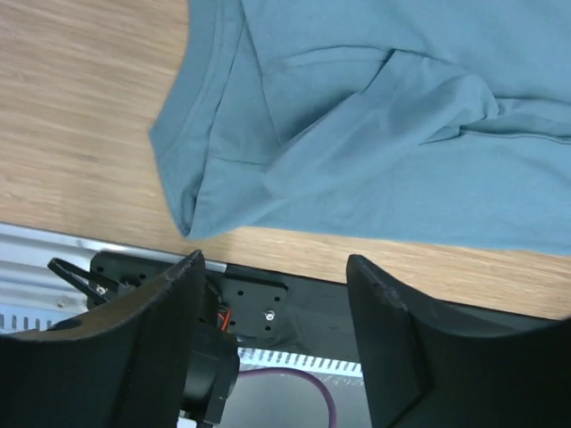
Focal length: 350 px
Measured from the camera, the closer of point [148, 357] and point [305, 321] is point [148, 357].
From point [523, 104] to point [84, 139] it is 40.9 cm.
Along the camera's viewing axis, point [60, 89] is 28.6 cm out.
Point [498, 166] sits 35.7 cm from the camera.
Point [84, 139] sits 30.3 cm from the camera.
